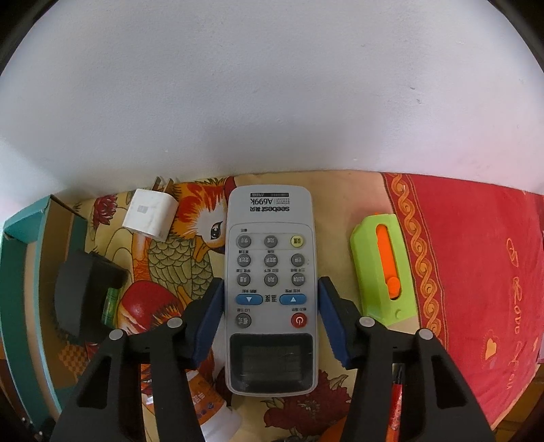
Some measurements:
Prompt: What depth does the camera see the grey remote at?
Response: The grey remote sits about 109 mm away.

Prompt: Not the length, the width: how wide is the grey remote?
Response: 49 mm, roughly.

